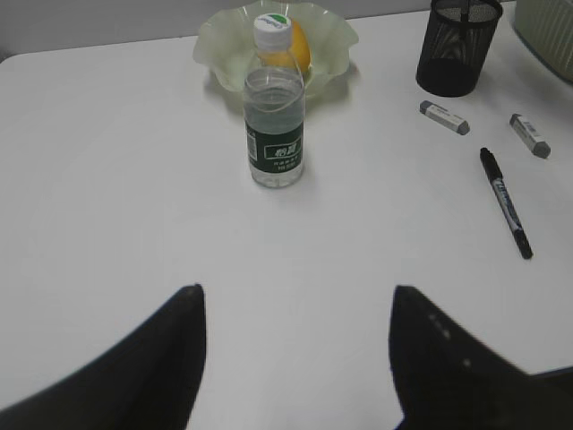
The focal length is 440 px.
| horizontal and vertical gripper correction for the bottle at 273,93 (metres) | left by 0.016, then up by 0.021 |
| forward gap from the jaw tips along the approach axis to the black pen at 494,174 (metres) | 0.343 |
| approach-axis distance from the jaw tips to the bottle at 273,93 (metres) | 0.292 |
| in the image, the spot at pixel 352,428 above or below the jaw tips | below |
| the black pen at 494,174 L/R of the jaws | right |
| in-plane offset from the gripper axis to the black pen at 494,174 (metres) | right by 0.213, then down by 0.069 |
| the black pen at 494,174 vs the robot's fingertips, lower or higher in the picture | higher |
